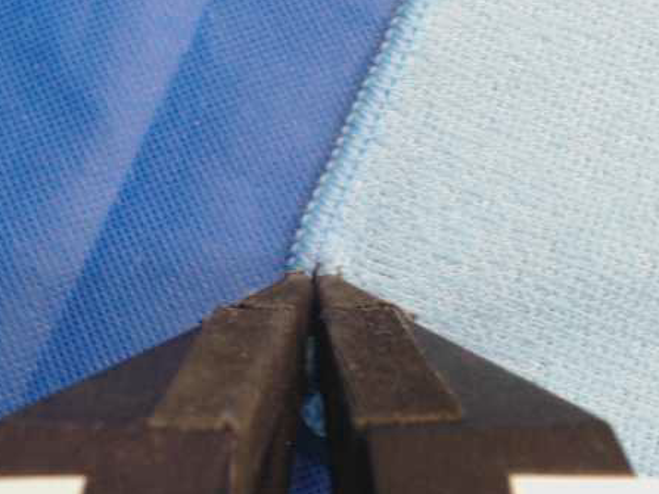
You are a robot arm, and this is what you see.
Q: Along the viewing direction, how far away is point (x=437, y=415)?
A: Approximately 3.2 in
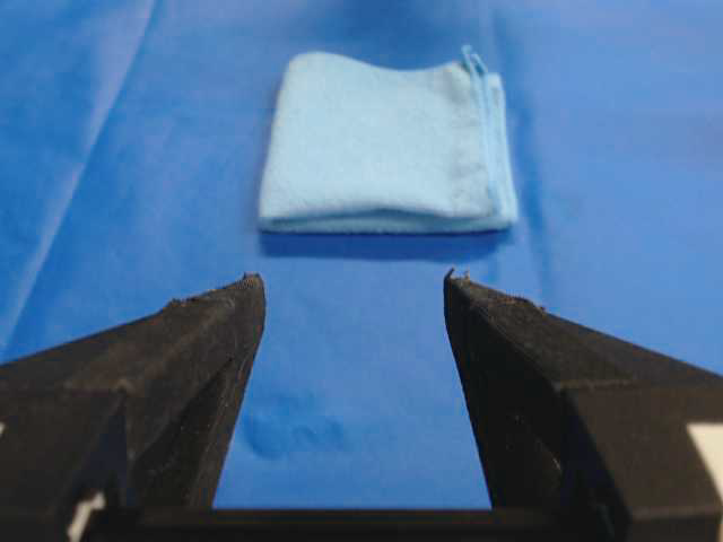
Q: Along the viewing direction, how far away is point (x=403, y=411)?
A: Approximately 13.1 in
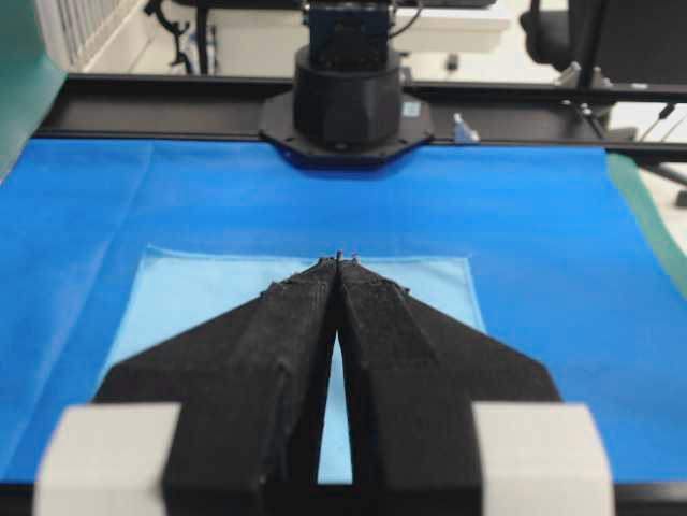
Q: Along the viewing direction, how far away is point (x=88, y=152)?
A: Approximately 29.8 in
